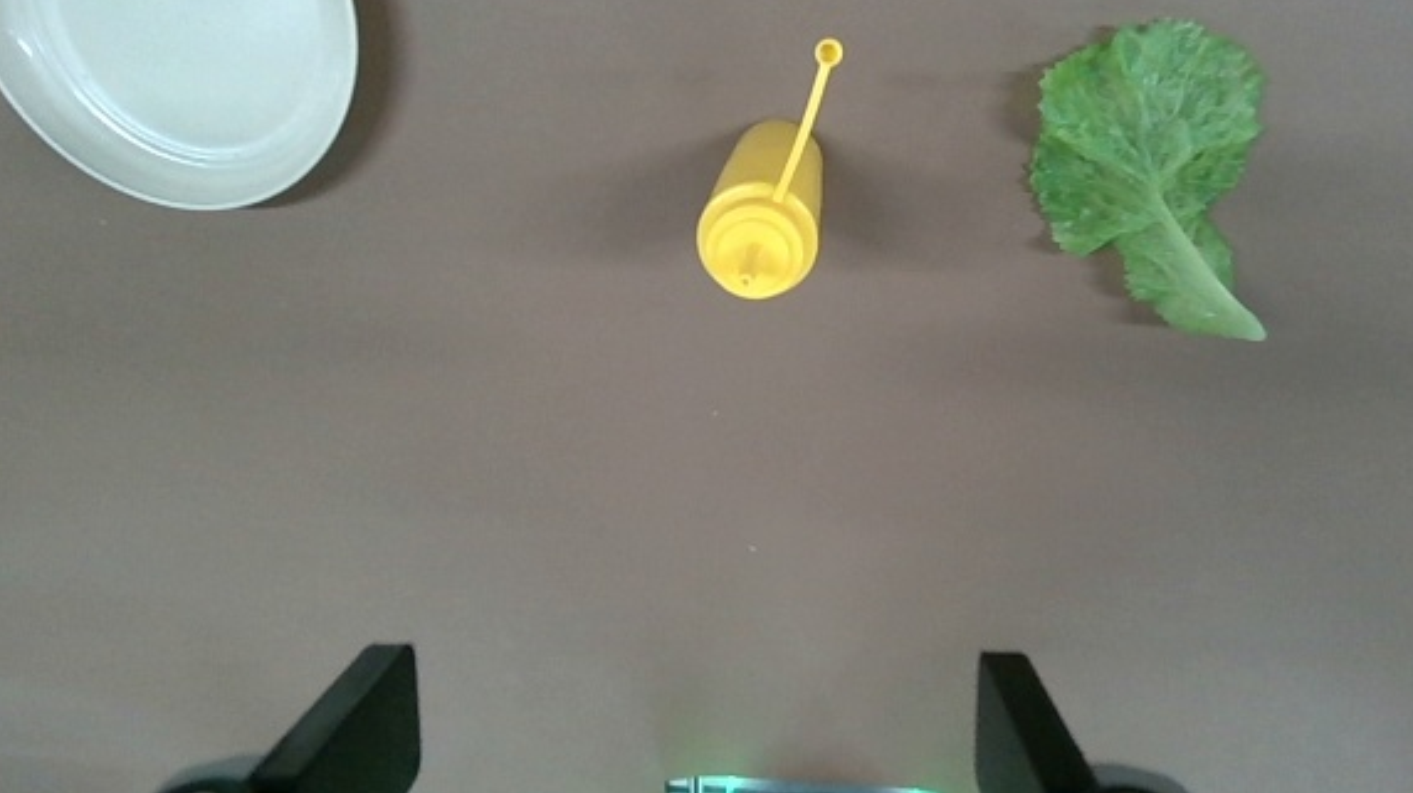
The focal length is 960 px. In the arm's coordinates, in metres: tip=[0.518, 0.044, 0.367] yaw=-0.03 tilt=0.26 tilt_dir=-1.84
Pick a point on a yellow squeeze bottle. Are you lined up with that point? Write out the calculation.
Yellow squeeze bottle: at (759, 216)
Spot straight below the gripper: (769, 280)
Offset right in the picture ≈ -0.004 m
Offset up in the picture ≈ 0.025 m
Picture right, in the arm's axes = (cos(yaw), sin(yaw)) = (cos(-0.03), sin(-0.03)) = (1.000, -0.030)
Picture up, in the arm's axes = (-sin(yaw), cos(yaw)) = (0.030, 1.000)
Move = offset right * picture right + offset up * picture up = -0.004 * (1.000, -0.030) + 0.025 * (0.030, 1.000) = (-0.003, 0.025) m
New position = tip + move = (0.518, 0.044) + (-0.003, 0.025) = (0.515, 0.069) m
Length of the move = sqrt((-0.003)^2 + 0.025^2) = 0.025 m
Lined up (within 0.02 m)? 0.025 >= 0.02, so no
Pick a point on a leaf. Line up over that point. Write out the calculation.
Leaf: at (1149, 109)
Spot straight below the gripper: (769, 280)
Offset right in the picture ≈ 0.180 m
Offset up in the picture ≈ 0.044 m
Picture right, in the arm's axes = (cos(yaw), sin(yaw)) = (cos(-0.03), sin(-0.03)) = (1.000, -0.030)
Picture up, in the arm's axes = (-sin(yaw), cos(yaw)) = (0.030, 1.000)
Move = offset right * picture right + offset up * picture up = 0.180 * (1.000, -0.030) + 0.044 * (0.030, 1.000) = (0.181, 0.039) m
New position = tip + move = (0.518, 0.044) + (0.181, 0.039) = (0.699, 0.083) m
Length of the move = sqrt(0.181^2 + 0.039^2) = 0.185 m
Lined up to begin with (within 0.02 m)? 0.185 >= 0.02, so no
